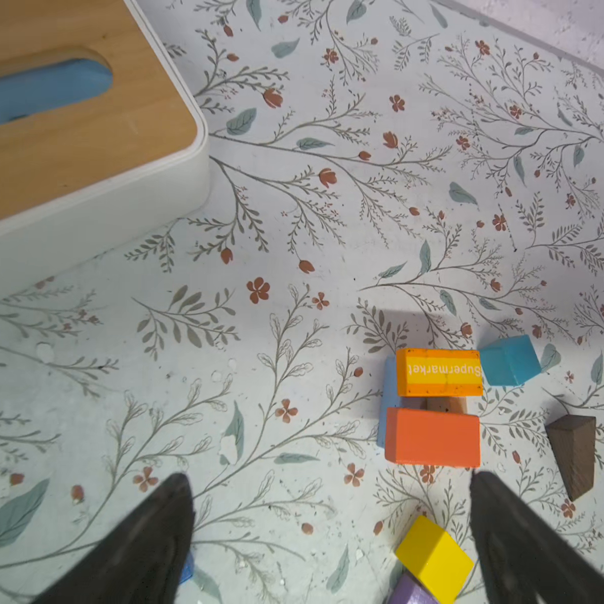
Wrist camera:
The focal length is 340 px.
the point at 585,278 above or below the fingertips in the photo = above
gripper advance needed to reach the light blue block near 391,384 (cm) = 13
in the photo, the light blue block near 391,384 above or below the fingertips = above
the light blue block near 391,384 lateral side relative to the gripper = right
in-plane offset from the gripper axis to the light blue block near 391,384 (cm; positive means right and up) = (4, -7)
